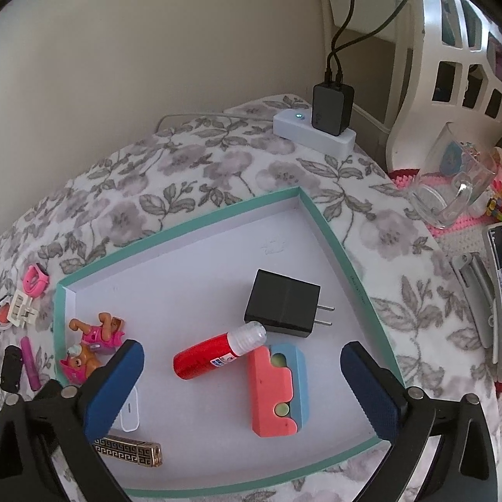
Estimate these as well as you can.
the white cap @ (247, 337) real-world length (cm) = 3
spatial distance the black charger @ (282, 302) to the white cap @ (247, 337) (cm) = 4
the white cap @ (247, 337) breadth (cm) = 2
